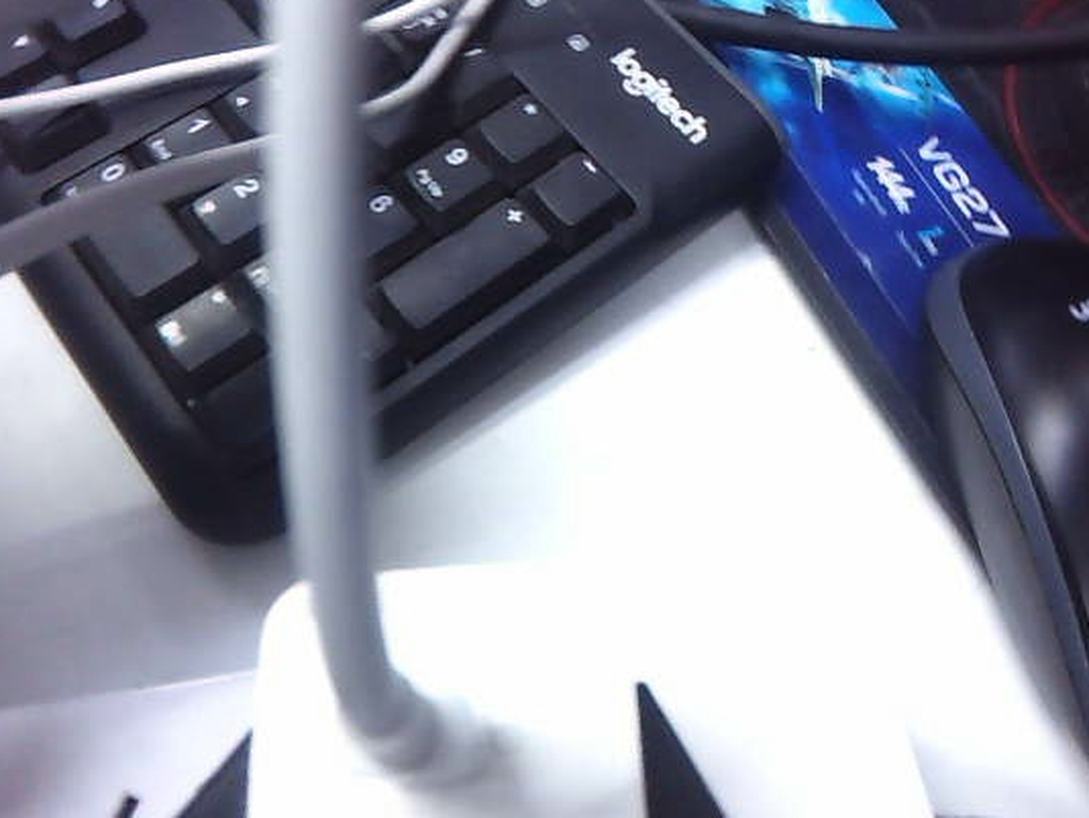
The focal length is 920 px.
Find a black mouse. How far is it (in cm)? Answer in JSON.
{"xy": [1065, 380], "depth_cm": 16.9}
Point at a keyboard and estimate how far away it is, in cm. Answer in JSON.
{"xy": [584, 135], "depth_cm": 19.9}
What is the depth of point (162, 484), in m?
0.173
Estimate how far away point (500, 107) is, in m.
0.201
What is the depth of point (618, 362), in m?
0.204
